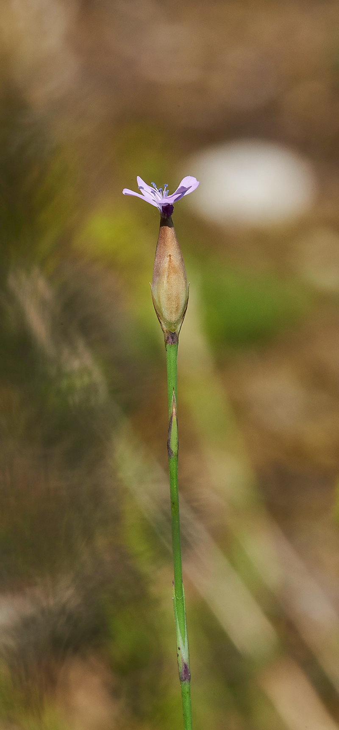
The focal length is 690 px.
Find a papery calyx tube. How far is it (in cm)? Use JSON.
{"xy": [170, 282], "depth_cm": 7.2}
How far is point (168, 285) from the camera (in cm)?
7.2
